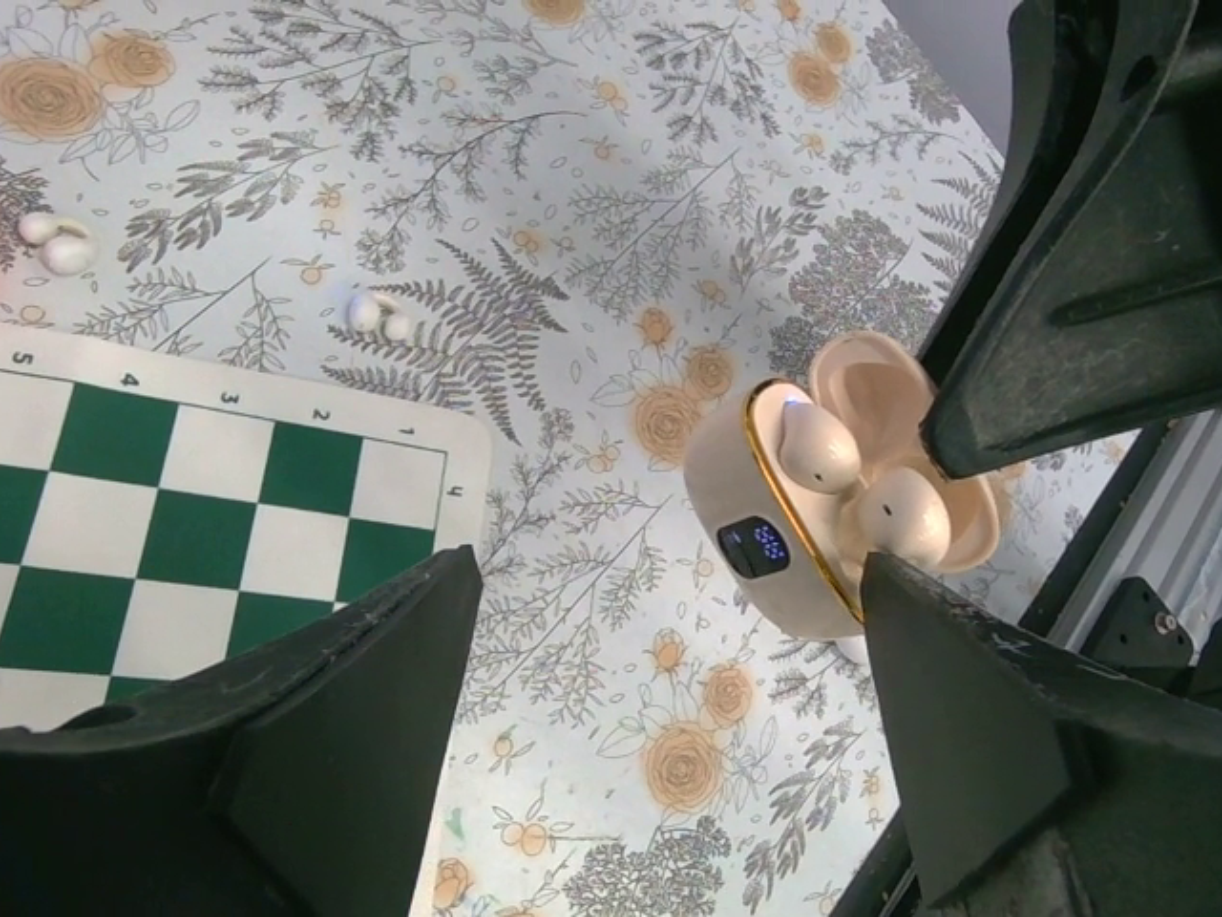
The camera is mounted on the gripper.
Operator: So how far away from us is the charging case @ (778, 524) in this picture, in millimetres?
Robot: 150 mm.
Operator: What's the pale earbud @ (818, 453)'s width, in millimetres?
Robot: 15 mm.
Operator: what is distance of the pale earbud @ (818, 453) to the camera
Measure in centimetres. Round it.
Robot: 15 cm.
